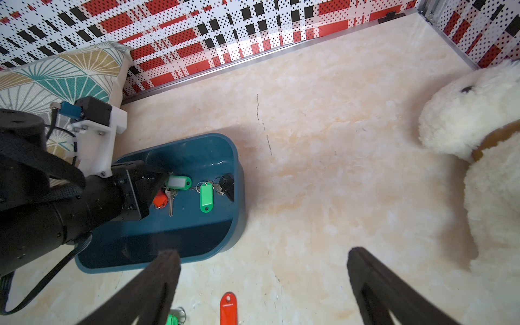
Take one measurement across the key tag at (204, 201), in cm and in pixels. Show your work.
Real span ≈ 4.9 cm
Edge pixels: (204, 182), (205, 212)
Apparent span = √((205 − 204)² + (212 − 182)²) = 30 px
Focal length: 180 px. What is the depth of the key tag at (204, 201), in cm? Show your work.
Distance = focal length × real span / apparent span = 180 × 4.9 / 30 = 29.4 cm
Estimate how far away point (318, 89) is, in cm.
35.8
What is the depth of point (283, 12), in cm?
42.6
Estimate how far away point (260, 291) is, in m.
0.235
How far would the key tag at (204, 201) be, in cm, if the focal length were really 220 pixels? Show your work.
Distance = focal length × real span / apparent span = 220 × 4.9 / 30 = 35.9 cm
